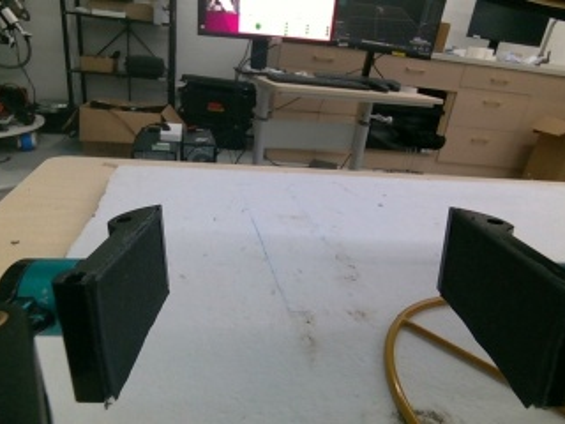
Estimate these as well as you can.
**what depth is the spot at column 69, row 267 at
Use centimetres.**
7.3

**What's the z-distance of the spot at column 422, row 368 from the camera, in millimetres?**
203

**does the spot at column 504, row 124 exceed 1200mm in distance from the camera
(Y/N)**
Y

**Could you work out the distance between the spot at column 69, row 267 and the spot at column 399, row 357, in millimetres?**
184

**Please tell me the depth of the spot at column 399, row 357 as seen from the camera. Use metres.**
0.208

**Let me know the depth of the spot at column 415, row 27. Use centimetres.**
190.4

